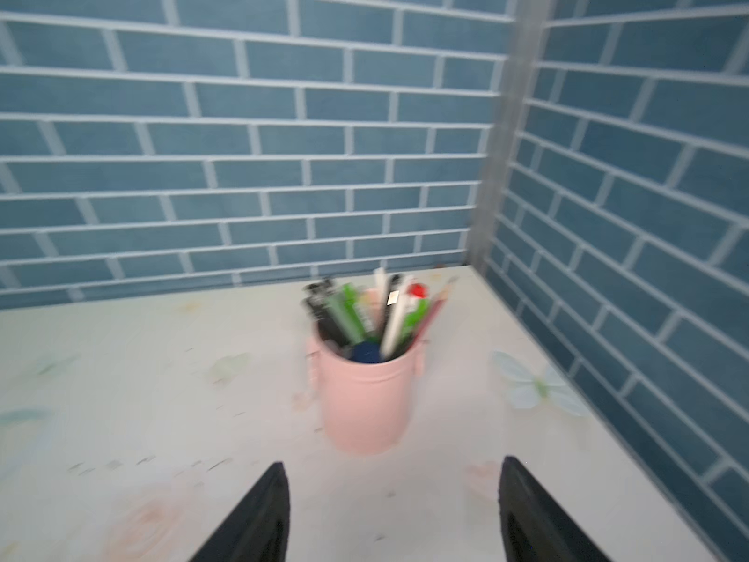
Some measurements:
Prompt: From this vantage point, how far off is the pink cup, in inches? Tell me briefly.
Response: Roughly 10.3 inches.

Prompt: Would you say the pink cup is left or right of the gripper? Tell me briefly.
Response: Left, judging by the image.

